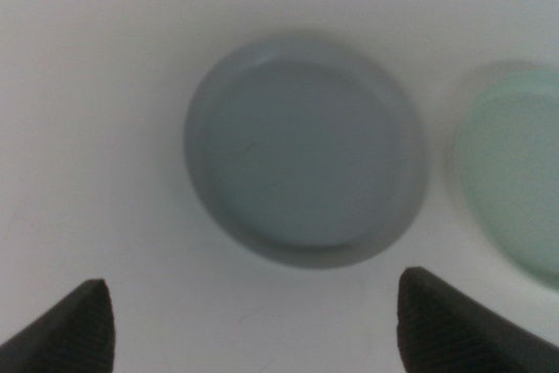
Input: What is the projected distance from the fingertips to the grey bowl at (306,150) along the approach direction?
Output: 235mm
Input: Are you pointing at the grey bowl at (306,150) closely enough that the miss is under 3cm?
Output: no
